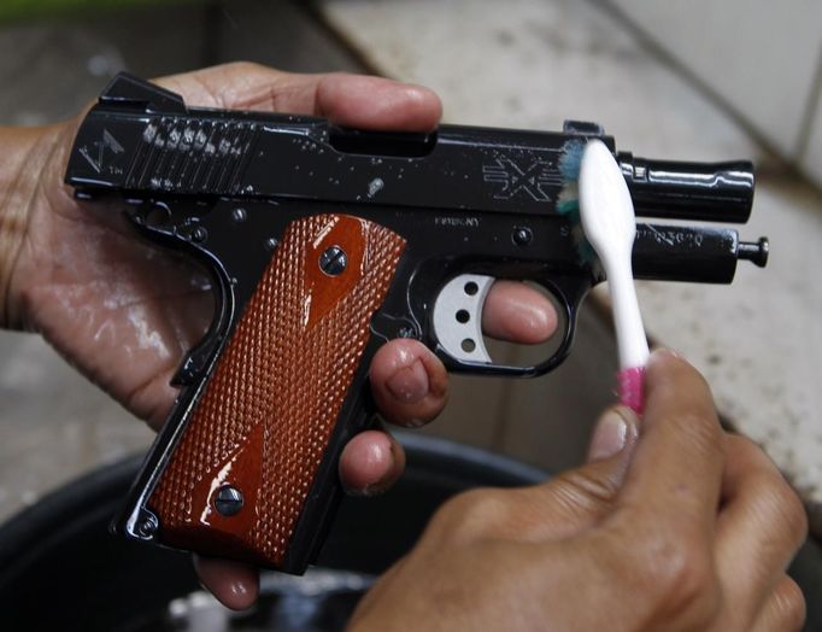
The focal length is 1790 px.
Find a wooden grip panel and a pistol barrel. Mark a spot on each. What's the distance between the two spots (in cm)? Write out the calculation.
Wooden grip panel: at (277, 393), depth ≈ 51.6 cm
Pistol barrel: at (690, 188), depth ≈ 51.9 cm
Offset in the image plane ≈ 13.3 cm
Depth offset = 51.9 - 51.6 = 0.3 cm
Straight-line distance = sqrt(offset in the image plane^2 + depth offset^2) = sqrt(13.3^2 + 0.3^2) = 13.3 cm
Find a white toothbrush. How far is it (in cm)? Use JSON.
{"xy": [615, 259], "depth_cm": 49.8}
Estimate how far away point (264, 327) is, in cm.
52.1
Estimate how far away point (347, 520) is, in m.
0.706
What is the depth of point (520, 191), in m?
0.529
